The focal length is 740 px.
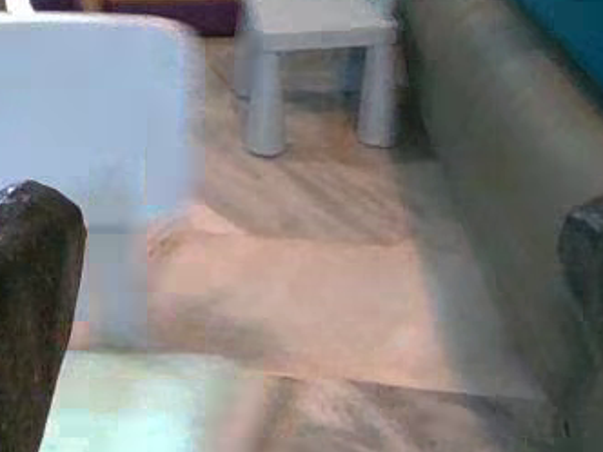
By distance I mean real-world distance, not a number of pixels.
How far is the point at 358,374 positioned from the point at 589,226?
106.6cm

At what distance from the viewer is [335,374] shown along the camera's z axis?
3.729ft

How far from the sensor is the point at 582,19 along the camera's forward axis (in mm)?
921

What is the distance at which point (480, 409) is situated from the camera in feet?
3.604

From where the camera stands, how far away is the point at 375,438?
3.464 ft

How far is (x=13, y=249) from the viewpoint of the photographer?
7.6 cm

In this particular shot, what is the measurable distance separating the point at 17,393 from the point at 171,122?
52.0cm

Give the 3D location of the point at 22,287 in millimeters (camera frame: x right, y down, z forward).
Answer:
(-29, 6, 77)

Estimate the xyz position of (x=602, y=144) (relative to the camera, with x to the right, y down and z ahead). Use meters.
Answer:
(0.337, -0.092, 0.846)

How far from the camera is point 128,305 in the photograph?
2.198ft

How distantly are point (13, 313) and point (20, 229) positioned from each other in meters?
0.011

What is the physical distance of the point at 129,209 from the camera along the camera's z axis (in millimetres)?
616

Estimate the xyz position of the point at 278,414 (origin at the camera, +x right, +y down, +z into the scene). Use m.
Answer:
(-0.033, 0.268, 1.079)

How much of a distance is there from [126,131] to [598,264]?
1.734ft

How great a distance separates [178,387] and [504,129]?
0.585m

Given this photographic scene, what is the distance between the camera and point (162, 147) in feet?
1.935

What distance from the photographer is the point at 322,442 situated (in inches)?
41.25
